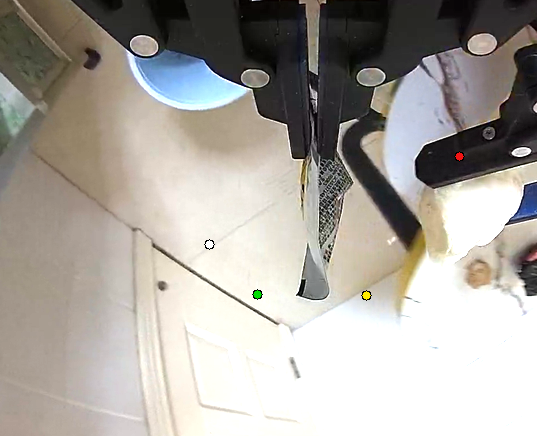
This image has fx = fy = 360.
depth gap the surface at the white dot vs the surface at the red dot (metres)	1.08
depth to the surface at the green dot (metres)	1.45
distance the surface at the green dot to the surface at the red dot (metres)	1.39
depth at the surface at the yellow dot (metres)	1.62
